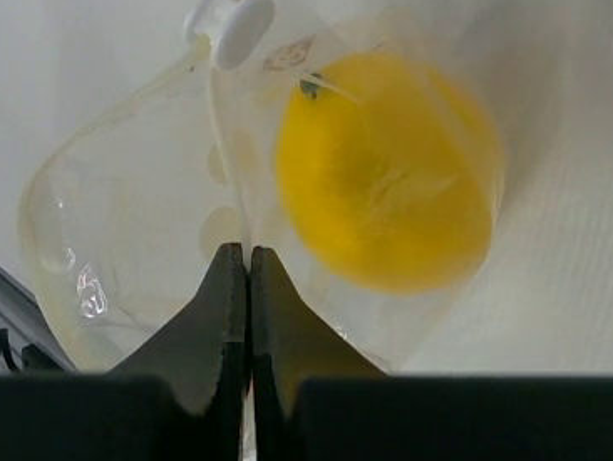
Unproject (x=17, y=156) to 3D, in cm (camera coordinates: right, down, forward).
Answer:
(-22.5, -5.7, 49.3)

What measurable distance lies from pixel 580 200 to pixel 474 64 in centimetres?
5.8

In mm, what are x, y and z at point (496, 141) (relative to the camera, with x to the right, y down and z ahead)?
(67, -32, 236)

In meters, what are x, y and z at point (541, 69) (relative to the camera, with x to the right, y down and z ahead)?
(0.077, -0.053, 0.217)

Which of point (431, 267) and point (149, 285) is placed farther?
point (149, 285)

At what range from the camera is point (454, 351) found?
27.5cm

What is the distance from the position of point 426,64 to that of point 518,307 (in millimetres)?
96

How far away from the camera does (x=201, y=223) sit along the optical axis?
1.170ft

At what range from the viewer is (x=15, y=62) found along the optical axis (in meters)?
0.45

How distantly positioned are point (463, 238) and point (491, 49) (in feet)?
0.26

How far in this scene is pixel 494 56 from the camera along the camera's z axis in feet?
0.74

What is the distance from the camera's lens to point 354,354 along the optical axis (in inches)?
3.52

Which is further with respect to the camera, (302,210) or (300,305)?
(302,210)

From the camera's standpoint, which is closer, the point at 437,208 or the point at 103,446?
the point at 103,446

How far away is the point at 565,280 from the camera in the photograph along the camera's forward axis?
0.771 feet

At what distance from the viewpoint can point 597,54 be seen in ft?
0.67

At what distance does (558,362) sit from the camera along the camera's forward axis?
0.807 ft

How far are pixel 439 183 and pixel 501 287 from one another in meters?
0.09

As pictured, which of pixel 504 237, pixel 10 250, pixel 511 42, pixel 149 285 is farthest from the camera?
pixel 10 250

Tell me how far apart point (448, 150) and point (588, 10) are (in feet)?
0.24

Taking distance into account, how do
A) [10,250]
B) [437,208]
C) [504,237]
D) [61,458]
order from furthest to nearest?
[10,250] > [504,237] > [437,208] > [61,458]

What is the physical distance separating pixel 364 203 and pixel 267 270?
55 mm

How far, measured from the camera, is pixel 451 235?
18.2 centimetres
